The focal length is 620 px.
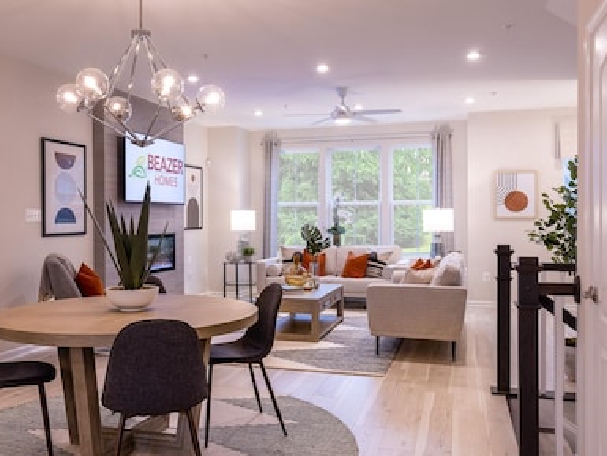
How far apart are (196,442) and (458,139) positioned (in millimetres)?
7162

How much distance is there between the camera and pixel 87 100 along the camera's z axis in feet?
10.7

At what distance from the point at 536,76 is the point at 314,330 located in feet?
11.0

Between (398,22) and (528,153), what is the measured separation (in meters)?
4.42

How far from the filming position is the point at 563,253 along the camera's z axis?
4148 millimetres

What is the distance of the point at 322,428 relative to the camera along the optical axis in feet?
11.3

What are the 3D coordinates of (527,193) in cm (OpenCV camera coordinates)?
(290, -45, 821)

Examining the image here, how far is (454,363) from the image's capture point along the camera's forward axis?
16.5 ft

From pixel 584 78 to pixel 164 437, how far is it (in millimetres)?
2566

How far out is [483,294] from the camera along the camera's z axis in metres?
8.38

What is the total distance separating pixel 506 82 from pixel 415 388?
3.71m

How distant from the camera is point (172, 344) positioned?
230 centimetres

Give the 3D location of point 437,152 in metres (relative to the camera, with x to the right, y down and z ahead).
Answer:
(1.87, -1.06, 8.78)

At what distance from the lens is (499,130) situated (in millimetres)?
8318

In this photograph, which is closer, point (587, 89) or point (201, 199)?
point (587, 89)

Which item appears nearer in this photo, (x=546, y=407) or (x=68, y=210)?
(x=546, y=407)

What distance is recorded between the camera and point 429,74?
20.0 feet

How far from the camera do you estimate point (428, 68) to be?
5.84 metres

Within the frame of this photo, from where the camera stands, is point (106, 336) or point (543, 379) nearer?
point (106, 336)

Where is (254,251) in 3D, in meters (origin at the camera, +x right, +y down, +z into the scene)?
(-0.74, 0.35, 9.18)

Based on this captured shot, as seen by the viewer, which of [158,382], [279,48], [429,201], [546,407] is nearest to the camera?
[158,382]

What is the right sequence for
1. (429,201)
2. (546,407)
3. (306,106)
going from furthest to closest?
(429,201), (306,106), (546,407)

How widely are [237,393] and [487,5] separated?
3.06 meters
